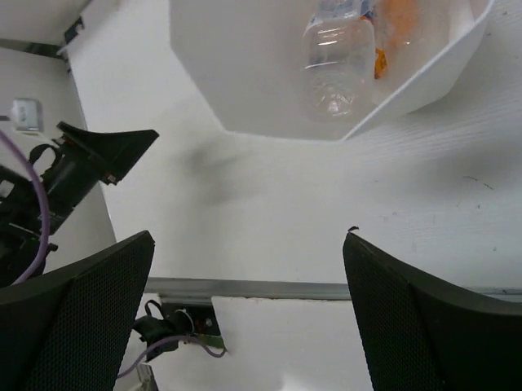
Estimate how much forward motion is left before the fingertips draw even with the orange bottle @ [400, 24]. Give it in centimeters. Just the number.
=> 33.0
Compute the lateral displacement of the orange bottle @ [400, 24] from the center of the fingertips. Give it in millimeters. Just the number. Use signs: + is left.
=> -174
